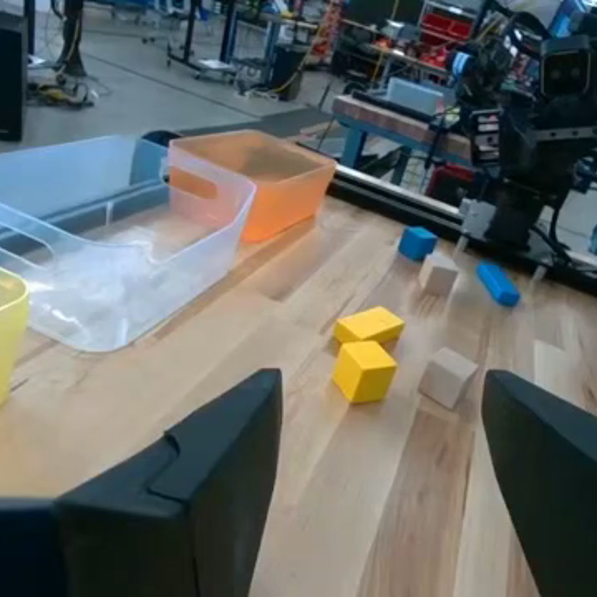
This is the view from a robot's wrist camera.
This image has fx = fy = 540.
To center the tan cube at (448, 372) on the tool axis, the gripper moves 6.4 cm right and 12.3 cm down.
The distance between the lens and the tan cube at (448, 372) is 38.7 cm.
